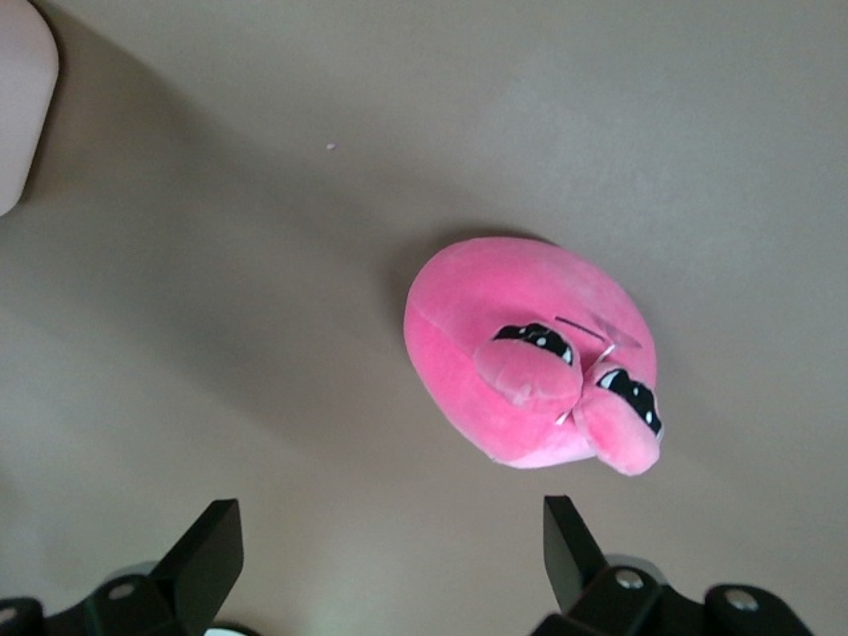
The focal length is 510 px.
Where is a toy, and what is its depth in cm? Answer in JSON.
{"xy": [531, 347], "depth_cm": 25.9}
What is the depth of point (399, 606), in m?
0.556
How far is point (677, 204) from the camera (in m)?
0.395
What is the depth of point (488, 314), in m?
0.311
